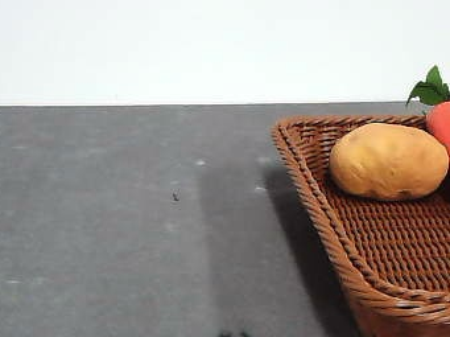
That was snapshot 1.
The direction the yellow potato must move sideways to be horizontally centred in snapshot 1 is left.
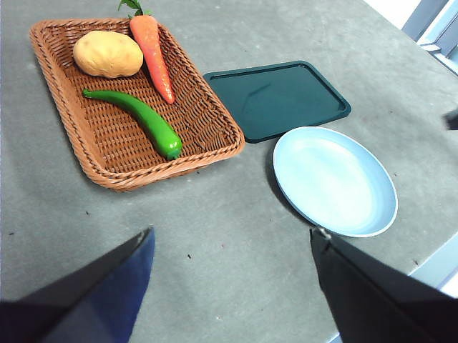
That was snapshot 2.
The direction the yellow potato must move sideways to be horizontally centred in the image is right.
